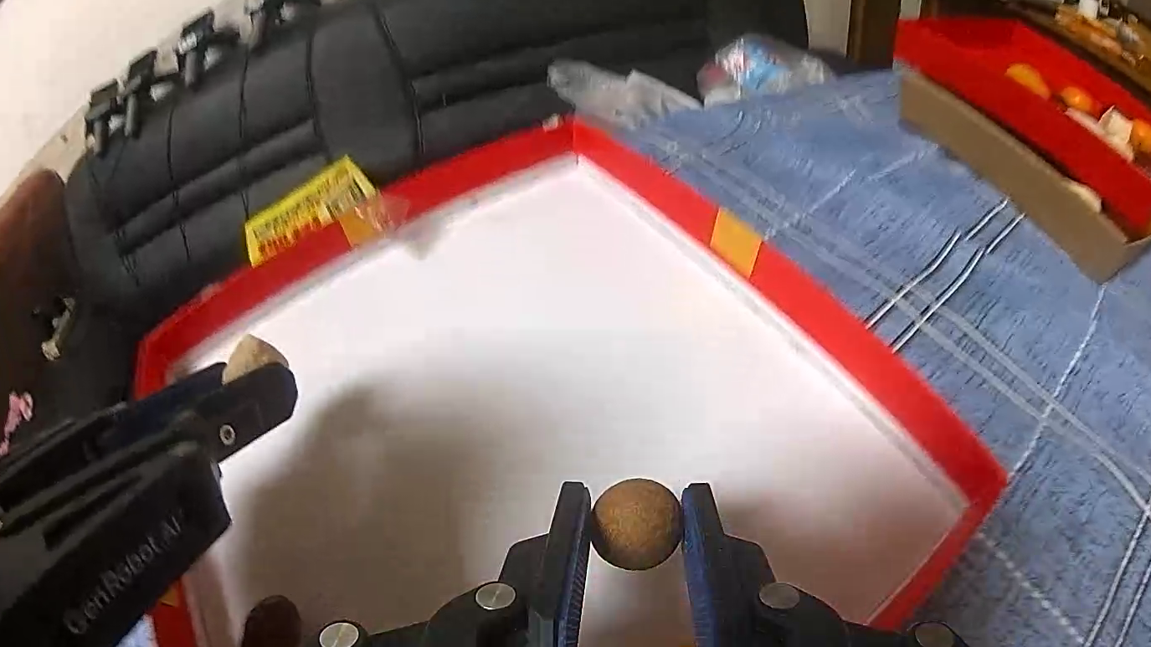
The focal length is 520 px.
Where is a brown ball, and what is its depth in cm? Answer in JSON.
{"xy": [636, 517], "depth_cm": 11.3}
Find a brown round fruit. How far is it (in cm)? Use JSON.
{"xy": [273, 630], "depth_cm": 11.6}
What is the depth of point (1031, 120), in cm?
22.9
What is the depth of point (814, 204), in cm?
24.8
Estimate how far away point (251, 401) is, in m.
0.11
